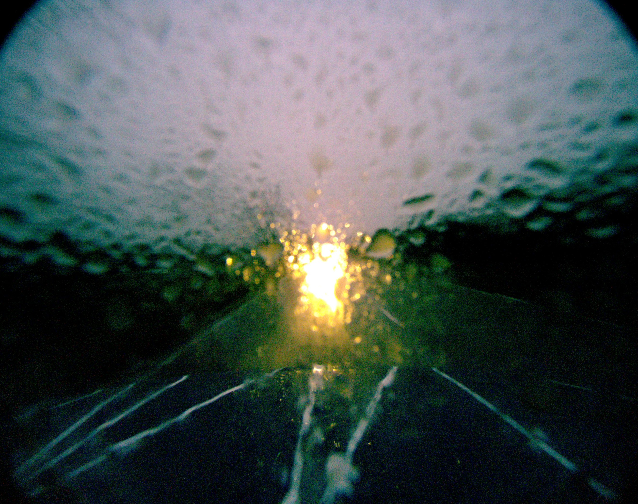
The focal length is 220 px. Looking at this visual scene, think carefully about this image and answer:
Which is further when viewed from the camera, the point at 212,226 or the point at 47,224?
the point at 212,226

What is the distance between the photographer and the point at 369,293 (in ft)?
28.8

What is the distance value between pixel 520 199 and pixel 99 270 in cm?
2164

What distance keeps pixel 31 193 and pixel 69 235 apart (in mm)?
1231

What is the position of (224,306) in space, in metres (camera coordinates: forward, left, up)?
(7.47, 3.18, -1.72)

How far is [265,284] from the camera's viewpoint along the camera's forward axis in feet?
41.1

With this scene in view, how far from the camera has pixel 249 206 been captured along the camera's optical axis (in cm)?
2260

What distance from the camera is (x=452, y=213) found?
18.4m

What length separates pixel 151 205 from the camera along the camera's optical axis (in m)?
12.0

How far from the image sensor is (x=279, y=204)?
26895 mm

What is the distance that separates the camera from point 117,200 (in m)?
7.42

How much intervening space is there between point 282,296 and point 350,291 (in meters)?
2.73

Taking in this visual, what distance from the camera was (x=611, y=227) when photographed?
7.92 metres

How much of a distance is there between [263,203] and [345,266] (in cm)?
1121

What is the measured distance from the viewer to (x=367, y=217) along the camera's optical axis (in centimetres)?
269

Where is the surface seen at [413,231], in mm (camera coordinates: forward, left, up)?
(26179, -10842, 2645)

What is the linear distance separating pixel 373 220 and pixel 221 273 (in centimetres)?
1409

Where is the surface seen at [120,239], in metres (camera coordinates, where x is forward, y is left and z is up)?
(7.82, 6.96, 0.53)

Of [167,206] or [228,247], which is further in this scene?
[228,247]

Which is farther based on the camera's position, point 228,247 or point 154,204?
point 228,247

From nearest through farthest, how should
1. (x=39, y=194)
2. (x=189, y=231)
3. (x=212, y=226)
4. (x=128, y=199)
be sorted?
(x=39, y=194)
(x=128, y=199)
(x=189, y=231)
(x=212, y=226)

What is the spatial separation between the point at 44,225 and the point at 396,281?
1301 centimetres

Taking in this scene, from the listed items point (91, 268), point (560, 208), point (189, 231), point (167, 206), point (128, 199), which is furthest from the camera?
point (189, 231)
